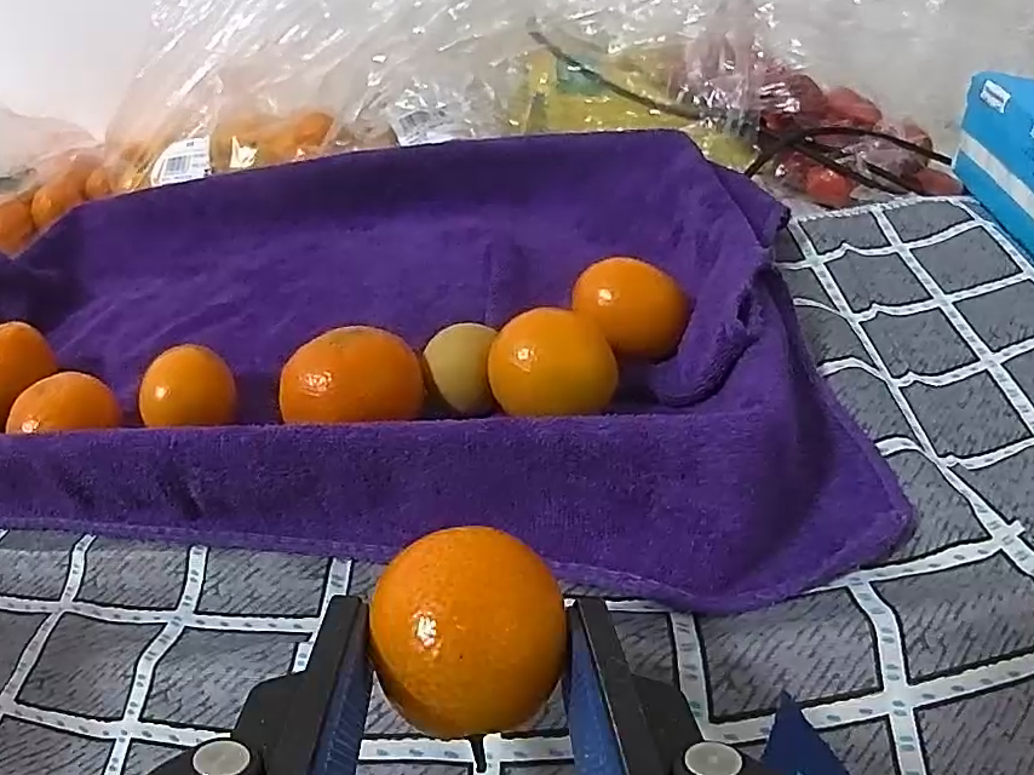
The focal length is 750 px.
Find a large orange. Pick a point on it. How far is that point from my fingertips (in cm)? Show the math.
Where the fingertips would meet: at (473, 637), depth ≈ 12.9 cm
Large orange: at (355, 373), depth ≈ 20.2 cm
Forward = object depth - fingertip depth = 20.2 - 12.9 = 7.3 cm
Right of the fingertips ≈ -3.2 cm
Down from the fingertips ≈ -5.2 cm
Total distance = √(forward² + right² + down²) = √(7.3² + (-3.2)² + (-5.2)²) = 9.5 cm
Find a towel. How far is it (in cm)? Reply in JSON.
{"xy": [725, 487], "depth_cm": 15.4}
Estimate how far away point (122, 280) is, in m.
0.351
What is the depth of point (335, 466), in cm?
17.5
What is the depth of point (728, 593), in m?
0.155
